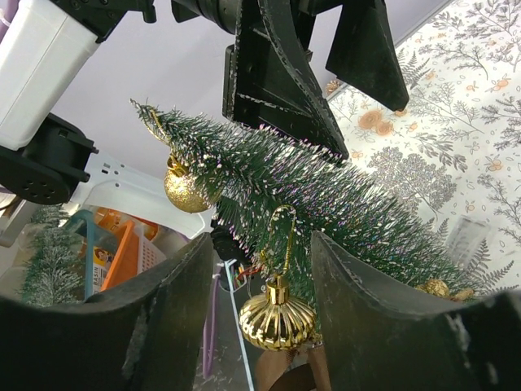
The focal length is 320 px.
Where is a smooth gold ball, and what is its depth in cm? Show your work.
Position in the image: (186, 187)
Opposite edges: (166, 166), (195, 212)
Apparent size = sqrt((195 - 166)^2 + (212 - 166)^2) = 54 px
True size: about 3.4 cm
Depth = focal length * true size / apparent size = 320 * 3.4 / 54 = 20.1 cm
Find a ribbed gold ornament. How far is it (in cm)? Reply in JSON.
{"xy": [277, 320], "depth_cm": 15.6}
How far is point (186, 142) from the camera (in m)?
0.178
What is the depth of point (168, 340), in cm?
8.1
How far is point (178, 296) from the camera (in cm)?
9.1
